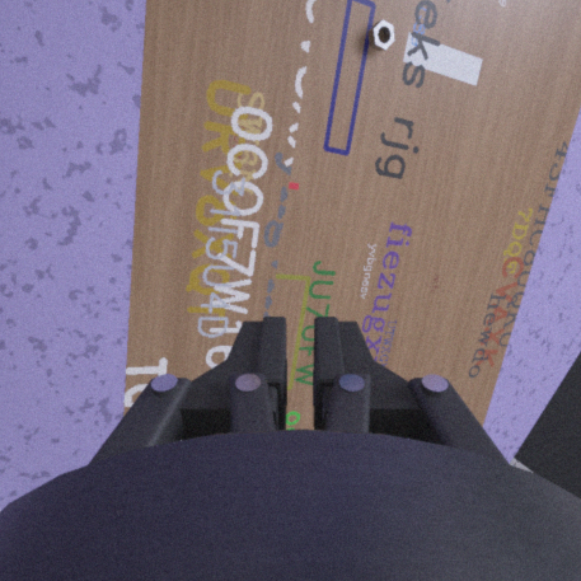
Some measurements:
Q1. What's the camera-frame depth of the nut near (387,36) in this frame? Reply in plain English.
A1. The camera is 260 mm from the nut near (387,36).

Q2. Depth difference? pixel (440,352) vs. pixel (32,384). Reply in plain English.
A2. Just about 109 mm.

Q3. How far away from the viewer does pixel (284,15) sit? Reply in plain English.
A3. About 239 mm from the camera.

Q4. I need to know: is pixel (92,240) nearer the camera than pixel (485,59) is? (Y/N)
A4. Y.

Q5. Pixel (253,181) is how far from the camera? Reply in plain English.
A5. The depth is 257 mm.

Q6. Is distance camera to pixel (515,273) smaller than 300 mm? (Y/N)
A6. N.

